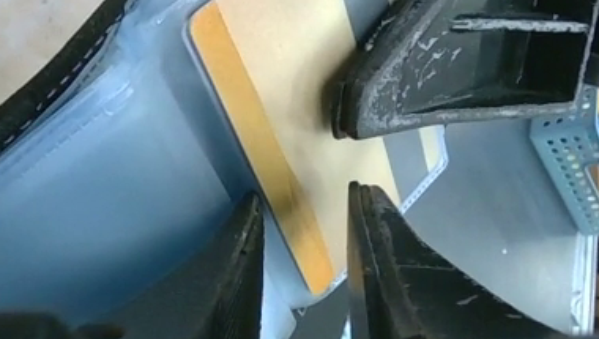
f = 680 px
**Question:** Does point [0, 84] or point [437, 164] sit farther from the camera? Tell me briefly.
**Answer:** Point [0, 84], it's more distant.

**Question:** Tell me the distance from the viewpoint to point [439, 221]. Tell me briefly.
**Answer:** I'd estimate 23.4 in.

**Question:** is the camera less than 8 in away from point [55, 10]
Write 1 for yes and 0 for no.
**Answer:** 0

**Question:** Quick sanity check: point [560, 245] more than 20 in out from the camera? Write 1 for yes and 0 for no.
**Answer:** 1

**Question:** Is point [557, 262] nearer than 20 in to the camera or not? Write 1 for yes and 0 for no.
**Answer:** 0

